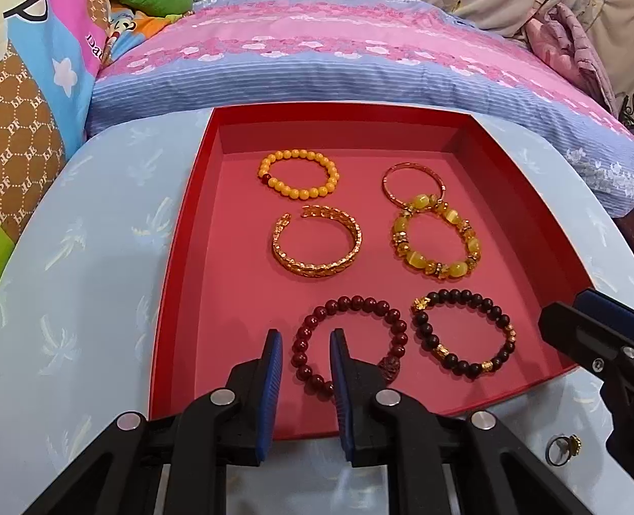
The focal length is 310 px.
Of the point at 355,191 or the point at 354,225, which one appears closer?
the point at 354,225

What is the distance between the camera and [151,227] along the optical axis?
0.704ft

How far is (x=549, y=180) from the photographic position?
11.24 inches

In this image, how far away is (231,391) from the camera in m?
0.08

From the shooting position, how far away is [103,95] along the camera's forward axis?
0.33 m

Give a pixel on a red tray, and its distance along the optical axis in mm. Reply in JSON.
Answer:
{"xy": [183, 241], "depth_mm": 155}

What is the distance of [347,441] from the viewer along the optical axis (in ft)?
0.23

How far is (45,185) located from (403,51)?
557 millimetres

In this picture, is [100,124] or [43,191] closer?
[43,191]

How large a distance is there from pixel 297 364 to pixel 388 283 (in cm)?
7.7

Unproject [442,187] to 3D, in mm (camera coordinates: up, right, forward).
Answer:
(60, 108, 251)

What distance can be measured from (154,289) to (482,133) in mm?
296

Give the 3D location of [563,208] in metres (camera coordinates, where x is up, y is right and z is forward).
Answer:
(0.052, 0.266, 0.257)

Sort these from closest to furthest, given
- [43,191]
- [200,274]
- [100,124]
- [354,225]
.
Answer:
1. [200,274]
2. [354,225]
3. [43,191]
4. [100,124]

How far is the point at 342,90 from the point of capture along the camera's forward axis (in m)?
0.38

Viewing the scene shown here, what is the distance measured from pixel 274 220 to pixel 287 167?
2.48 inches

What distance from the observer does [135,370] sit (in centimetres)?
15.0

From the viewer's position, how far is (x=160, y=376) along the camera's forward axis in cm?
10.9
